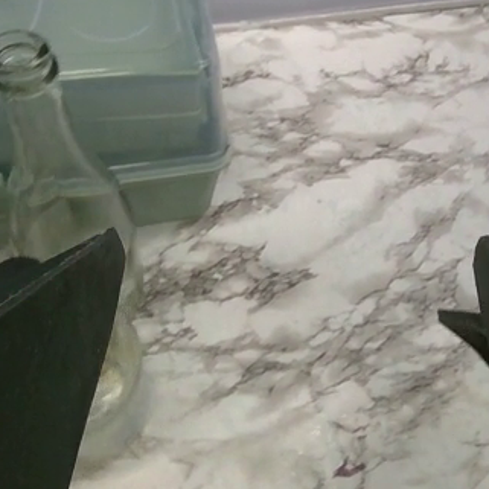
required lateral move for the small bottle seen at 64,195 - Left.
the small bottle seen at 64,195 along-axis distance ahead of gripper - 5.5 inches.
